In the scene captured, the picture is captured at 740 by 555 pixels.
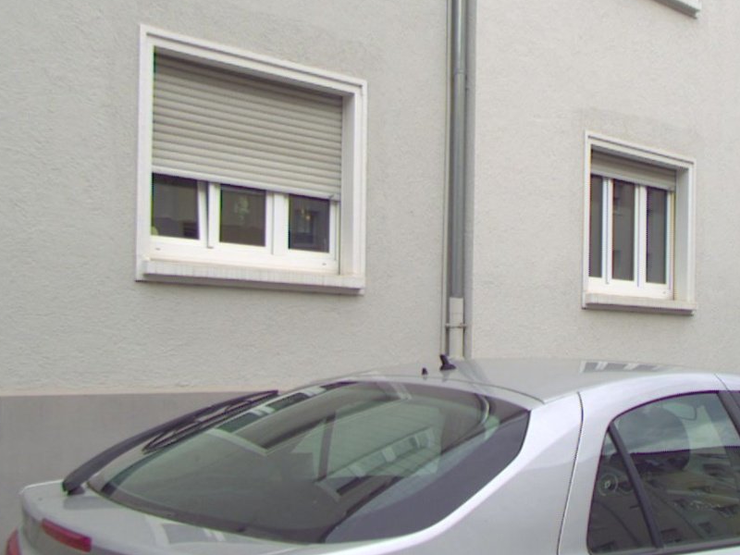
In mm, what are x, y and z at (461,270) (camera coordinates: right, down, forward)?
(768, -52, 7632)

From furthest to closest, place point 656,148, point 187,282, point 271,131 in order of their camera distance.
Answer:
point 656,148
point 271,131
point 187,282

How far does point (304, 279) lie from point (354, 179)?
0.92 m

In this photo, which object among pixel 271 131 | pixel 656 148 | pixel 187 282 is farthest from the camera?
pixel 656 148

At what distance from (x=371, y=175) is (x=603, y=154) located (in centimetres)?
290

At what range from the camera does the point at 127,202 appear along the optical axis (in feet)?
19.9

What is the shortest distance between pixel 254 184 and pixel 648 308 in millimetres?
4396

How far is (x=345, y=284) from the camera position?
276 inches

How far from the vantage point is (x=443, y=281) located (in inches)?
304

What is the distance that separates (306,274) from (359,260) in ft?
1.92

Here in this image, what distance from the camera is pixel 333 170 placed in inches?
286

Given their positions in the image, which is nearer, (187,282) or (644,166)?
(187,282)

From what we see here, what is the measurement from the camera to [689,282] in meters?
9.62

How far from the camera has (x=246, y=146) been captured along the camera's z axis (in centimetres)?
681

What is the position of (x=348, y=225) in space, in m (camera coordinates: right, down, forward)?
(-0.16, -0.39, 7.27)

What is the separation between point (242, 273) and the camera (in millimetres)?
6487

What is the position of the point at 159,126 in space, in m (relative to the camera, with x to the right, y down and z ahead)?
(-1.41, -0.98, 6.40)

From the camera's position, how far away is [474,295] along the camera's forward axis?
769 centimetres

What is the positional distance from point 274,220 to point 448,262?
159 cm

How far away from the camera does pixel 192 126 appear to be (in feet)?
21.5

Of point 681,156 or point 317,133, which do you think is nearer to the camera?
point 317,133

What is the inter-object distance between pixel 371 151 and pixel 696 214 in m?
4.19

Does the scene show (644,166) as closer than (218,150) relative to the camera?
No
